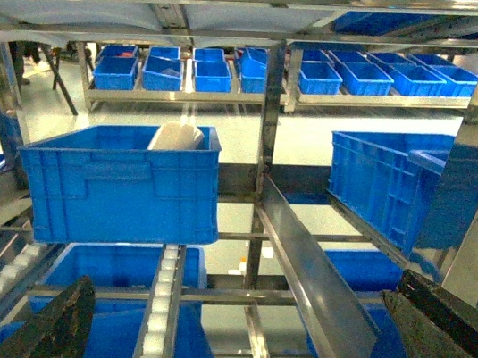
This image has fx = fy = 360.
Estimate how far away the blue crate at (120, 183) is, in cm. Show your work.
Real size ≈ 30.2 cm
Edge pixels: (28, 183), (218, 185)
Apparent size = √((218 − 28)² + (185 − 183)²) = 190 px
Depth = focal length × real size / apparent size = 360 × 30.2 / 190 = 57.2 cm
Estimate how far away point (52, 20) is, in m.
0.538
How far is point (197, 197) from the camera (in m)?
0.581
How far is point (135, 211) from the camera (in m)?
0.591
